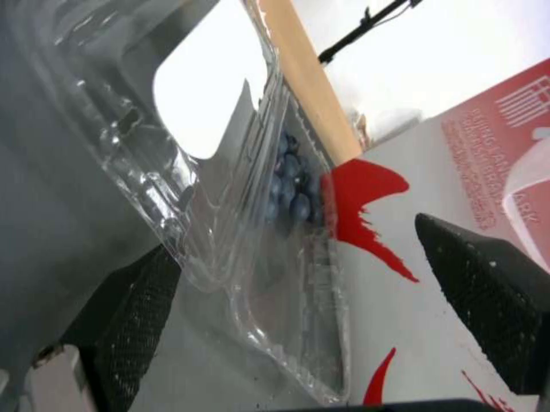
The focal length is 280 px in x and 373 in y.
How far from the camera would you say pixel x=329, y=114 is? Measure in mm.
I'd say 501 millimeters.

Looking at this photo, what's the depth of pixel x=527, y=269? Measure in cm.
About 7.8 centimeters.

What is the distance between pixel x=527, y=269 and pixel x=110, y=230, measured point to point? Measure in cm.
Around 14.8 centimeters.

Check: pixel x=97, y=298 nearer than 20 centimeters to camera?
yes

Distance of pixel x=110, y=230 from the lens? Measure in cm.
Roughly 11.8 centimeters.

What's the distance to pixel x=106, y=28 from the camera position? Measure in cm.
Depth: 14.3 centimeters.

